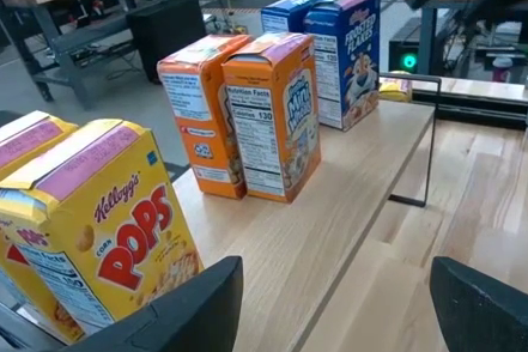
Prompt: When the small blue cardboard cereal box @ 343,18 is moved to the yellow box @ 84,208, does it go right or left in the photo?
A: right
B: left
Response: B

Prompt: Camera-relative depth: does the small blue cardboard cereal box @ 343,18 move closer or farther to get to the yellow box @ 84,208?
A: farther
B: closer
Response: B

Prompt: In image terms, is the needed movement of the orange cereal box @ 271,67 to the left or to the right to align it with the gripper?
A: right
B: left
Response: A

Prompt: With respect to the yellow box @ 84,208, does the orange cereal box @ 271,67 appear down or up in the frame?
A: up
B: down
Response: A

